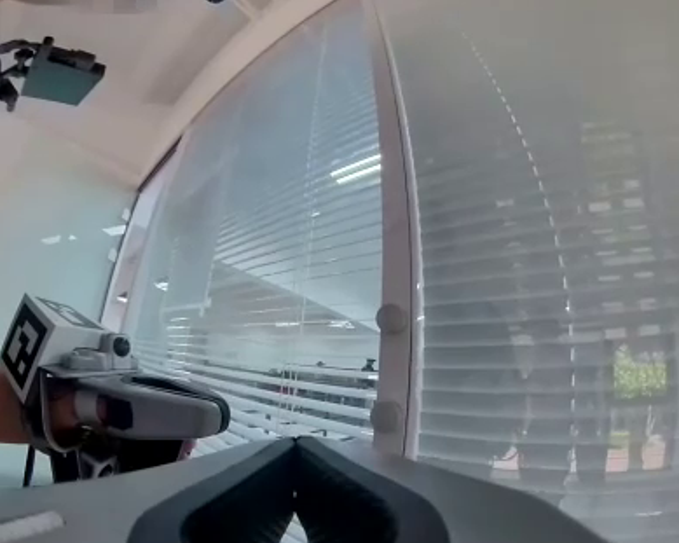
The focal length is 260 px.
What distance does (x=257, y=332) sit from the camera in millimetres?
438

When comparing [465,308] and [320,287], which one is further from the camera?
[320,287]

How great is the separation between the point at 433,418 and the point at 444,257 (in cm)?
17.3

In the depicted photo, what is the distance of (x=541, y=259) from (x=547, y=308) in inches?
1.96

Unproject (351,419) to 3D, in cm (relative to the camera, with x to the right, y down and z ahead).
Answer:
(1.8, 17.4, 28.4)

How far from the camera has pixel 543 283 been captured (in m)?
0.23

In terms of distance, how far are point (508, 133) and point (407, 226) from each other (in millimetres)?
187

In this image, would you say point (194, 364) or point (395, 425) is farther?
point (194, 364)

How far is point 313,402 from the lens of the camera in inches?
12.71

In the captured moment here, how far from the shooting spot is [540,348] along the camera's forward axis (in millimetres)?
211

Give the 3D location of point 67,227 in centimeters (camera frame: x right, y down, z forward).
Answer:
(-164.5, -33.1, 113.2)

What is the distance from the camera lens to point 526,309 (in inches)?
9.12

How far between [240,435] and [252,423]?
0.127 ft

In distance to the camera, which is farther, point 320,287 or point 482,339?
point 320,287

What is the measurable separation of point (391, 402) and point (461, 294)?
0.442ft

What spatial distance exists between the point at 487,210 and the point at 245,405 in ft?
1.49

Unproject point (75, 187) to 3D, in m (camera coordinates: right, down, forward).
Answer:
(-1.650, -0.607, 1.193)

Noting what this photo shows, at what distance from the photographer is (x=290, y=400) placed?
34.5 centimetres

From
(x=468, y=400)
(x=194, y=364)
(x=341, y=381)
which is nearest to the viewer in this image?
(x=468, y=400)

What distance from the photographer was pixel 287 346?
1.278 ft

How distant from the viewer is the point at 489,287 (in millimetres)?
260

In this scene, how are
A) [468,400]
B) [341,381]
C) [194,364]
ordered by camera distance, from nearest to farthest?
[468,400] → [341,381] → [194,364]

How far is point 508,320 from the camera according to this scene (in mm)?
237
